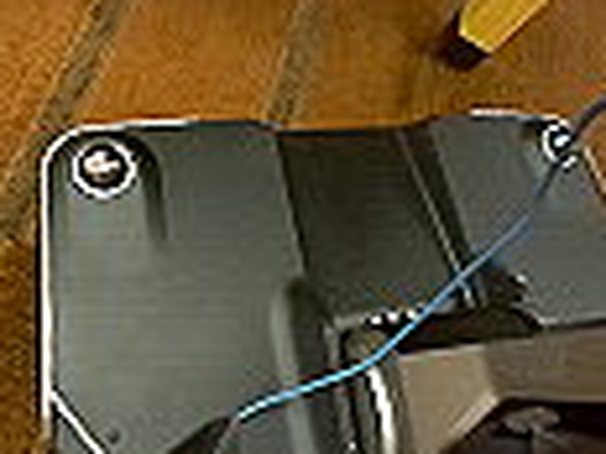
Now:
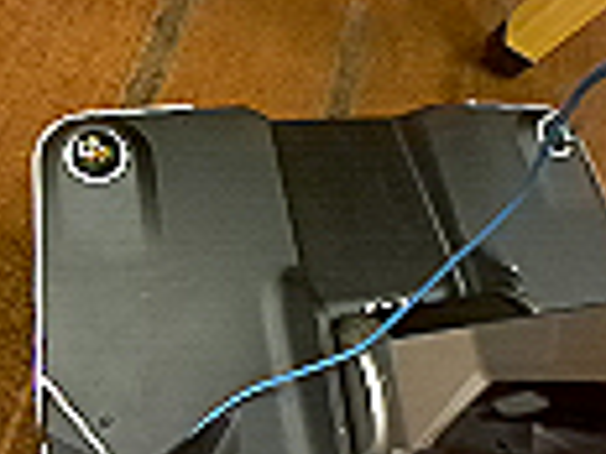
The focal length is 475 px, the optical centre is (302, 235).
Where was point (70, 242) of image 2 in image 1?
[77, 256]
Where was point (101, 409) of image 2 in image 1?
[108, 425]
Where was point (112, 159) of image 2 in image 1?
[118, 172]
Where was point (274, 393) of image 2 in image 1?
[281, 409]
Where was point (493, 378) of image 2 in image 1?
[504, 394]
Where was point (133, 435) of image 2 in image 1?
[139, 451]
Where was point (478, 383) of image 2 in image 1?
[489, 400]
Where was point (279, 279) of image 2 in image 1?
[286, 292]
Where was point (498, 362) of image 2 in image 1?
[510, 380]
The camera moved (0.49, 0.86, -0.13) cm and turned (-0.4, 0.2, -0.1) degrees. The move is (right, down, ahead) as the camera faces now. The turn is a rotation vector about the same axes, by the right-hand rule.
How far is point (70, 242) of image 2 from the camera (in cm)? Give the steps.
Match in image 1: (77, 256)
Lens distortion: small
Corrected for the turn = (77, 256) rotated by (0.4, -0.2, 0.1) degrees = (75, 252)
Parallax in y = 252 - 242 = 10 px
Pixels from centre = 252 - 235 = 17 px
Depth = (focal length · move down - pixels from centre · move ahead) / parallax = (475 · 0.86 - 17 · (-0.13)) / 10 = (408.5 - (-2.21)) / 10 = 410.71 / 10 = 41.1 cm
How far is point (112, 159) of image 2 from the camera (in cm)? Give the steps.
Match in image 1: (118, 172)
Lens distortion: small
Corrected for the turn = (118, 172) rotated by (0.4, -0.2, 0.1) degrees = (116, 168)
Parallax in y = 168 - 159 = 9 px, too small to triangulate
Depth ≈ 43.6 cm
